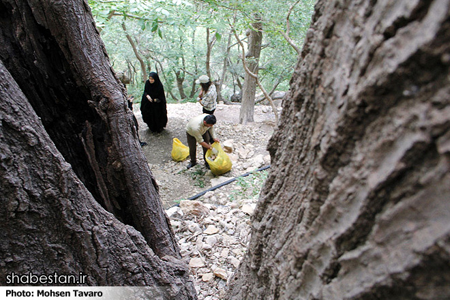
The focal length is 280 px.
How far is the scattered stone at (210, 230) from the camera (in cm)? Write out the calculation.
Endpoints: (203, 231), (218, 231)
Real size: about 14.0 cm
Apparent size = 218 - 203 = 15 px
Distance = focal length * real size / apparent size = 280 * 14.0 / 15 = 261.3 cm
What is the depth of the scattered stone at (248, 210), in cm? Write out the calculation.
Endpoints: (240, 209), (253, 209)
Real size: about 13.8 cm
Apparent size = 253 - 240 = 13 px
Distance = focal length * real size / apparent size = 280 * 13.8 / 13 = 297.2 cm
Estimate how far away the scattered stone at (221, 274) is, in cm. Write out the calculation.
Endpoints: (213, 270), (228, 277)
Real size: about 11.7 cm
Apparent size = sqrt((228 - 213)^2 + (277 - 270)^2) = 17 px
Distance = focal length * real size / apparent size = 280 * 11.7 / 17 = 192.7 cm
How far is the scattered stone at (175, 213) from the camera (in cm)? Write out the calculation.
Endpoints: (166, 212), (182, 212)
Real size: about 17.0 cm
Apparent size = 182 - 166 = 16 px
Distance = focal length * real size / apparent size = 280 * 17.0 / 16 = 297.5 cm
